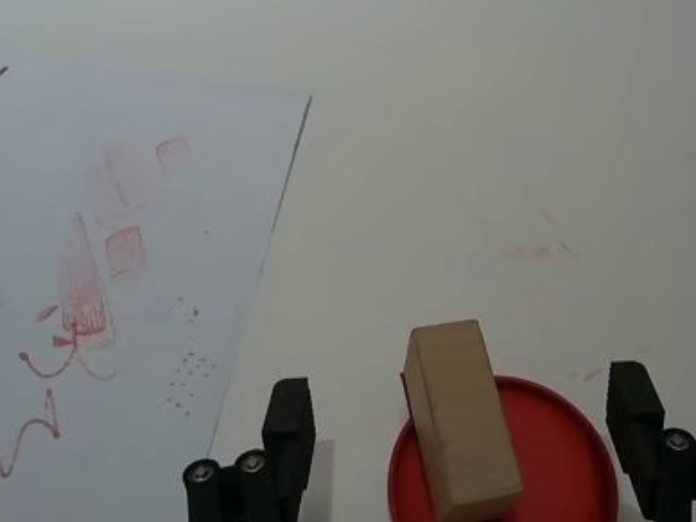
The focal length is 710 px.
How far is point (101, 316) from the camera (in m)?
0.24
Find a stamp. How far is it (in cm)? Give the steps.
Pixel: (460, 422)
Endpoints: (436, 324), (484, 521)
Size in pixels = √((484 − 436)² + (521 − 324)²) = 203 px
Actual size ≈ 5.5 cm
Depth = focal length × actual size ÷ size in pixels = 710 × 5.5 ÷ 203 = 19.2 cm
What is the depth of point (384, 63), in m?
0.31
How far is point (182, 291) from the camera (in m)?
0.24
